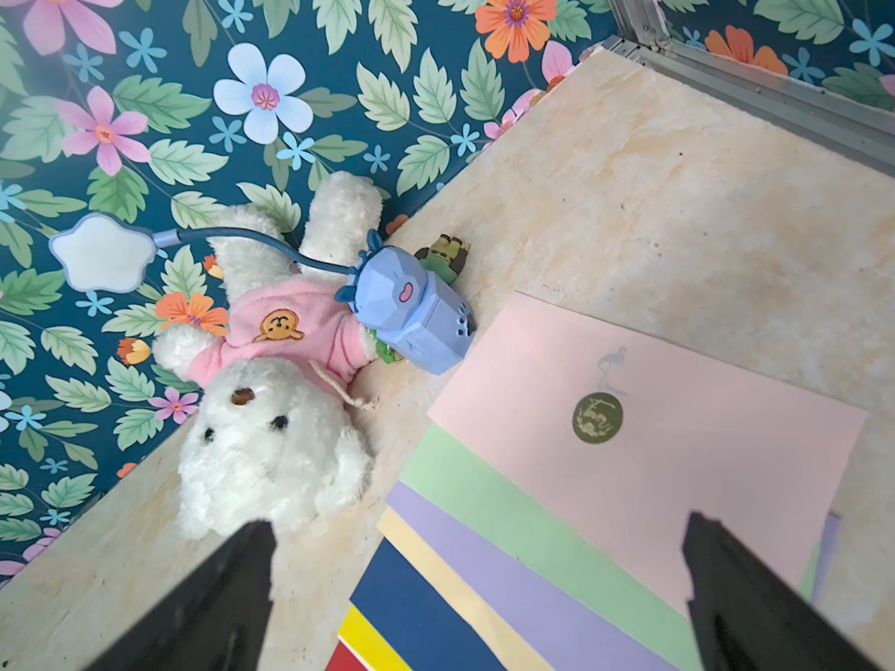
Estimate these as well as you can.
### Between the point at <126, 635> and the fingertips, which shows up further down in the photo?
the point at <126, 635>

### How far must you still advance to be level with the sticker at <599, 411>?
149 millimetres

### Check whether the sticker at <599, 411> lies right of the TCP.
yes

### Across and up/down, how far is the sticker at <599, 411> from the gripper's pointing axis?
77 millimetres right / 96 millimetres down

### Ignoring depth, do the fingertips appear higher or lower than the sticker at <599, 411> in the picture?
lower

